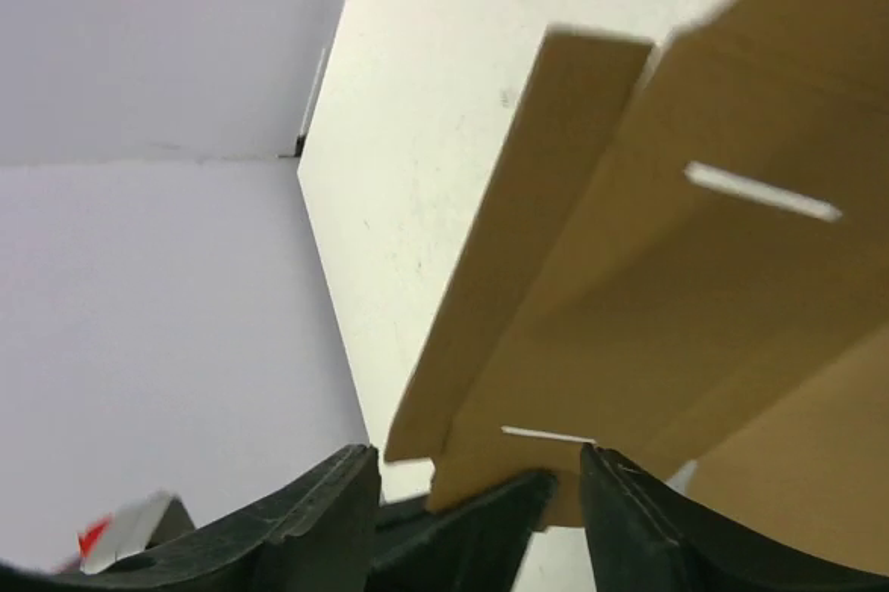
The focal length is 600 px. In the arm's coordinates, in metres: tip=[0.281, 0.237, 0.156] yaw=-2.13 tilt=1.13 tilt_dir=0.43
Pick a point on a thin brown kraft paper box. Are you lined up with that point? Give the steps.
Thin brown kraft paper box: at (641, 318)
Where the gripper would land, going straight down: (791, 355)
Error right in the image ≈ -0.021 m
Error up in the image ≈ 0.015 m
Image right, in the arm's axes = (cos(yaw), sin(yaw)) = (cos(-2.13), sin(-2.13)) = (-0.531, -0.848)
Image up, in the arm's axes = (-sin(yaw), cos(yaw)) = (0.848, -0.531)
Move = error right × image right + error up × image up = -0.021 × (-0.531, -0.848) + 0.015 × (0.848, -0.531) = (0.024, 0.010) m
Goal = tip + move = (0.281, 0.237) + (0.024, 0.010) = (0.305, 0.247) m
Length of the move = √(0.024² + 0.010²) = 0.026 m
Lined up (within 0.02 m)? 0.026 ≥ 0.02, so no
